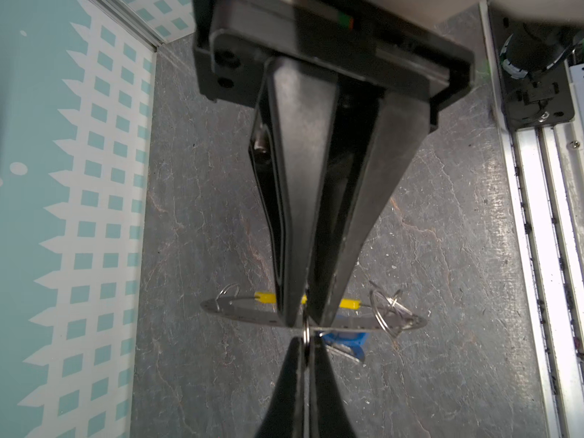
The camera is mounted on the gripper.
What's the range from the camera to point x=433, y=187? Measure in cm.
~35.9 cm.
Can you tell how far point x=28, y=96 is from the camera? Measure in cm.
~45.9 cm.
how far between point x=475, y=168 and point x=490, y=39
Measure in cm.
~19.2 cm.
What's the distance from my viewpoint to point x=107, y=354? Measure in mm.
~553 mm.
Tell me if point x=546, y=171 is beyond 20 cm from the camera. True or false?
True.
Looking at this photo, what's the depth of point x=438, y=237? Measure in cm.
~35.0 cm.
